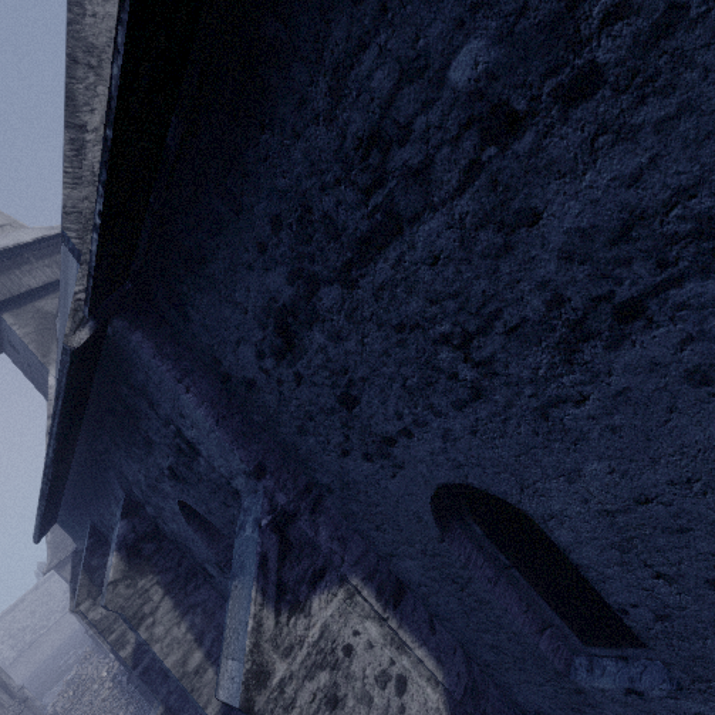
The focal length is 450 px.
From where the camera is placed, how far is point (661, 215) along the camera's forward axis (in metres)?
1.73

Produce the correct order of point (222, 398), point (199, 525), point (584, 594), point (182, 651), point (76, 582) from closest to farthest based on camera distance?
point (584, 594), point (222, 398), point (199, 525), point (182, 651), point (76, 582)

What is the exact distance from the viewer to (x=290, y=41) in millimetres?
2227

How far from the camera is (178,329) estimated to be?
4.45 m

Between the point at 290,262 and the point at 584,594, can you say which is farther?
the point at 584,594

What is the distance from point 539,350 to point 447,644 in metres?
3.72

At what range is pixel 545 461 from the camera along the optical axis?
2754 millimetres

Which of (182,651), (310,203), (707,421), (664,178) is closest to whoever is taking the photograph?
(664,178)

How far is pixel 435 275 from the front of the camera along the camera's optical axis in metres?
2.48

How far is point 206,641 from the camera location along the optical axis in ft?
24.3

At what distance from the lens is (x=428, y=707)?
172 inches

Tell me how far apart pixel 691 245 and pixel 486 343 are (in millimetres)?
1064

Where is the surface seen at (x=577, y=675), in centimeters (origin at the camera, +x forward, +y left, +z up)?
(386, -187, -269)

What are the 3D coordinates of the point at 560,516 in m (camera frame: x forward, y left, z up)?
(2.93, -1.33, -1.03)

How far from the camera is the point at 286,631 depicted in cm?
403

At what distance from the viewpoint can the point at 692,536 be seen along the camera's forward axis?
2446mm

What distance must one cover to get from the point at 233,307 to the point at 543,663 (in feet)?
13.3

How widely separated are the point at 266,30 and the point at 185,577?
25.6 ft

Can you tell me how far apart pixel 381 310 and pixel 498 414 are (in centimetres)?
96

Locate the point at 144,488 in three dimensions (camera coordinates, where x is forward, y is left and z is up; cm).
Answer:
(681, 305, -187)

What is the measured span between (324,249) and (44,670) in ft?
243

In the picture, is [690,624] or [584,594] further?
[584,594]

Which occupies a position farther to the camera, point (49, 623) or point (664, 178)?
point (49, 623)
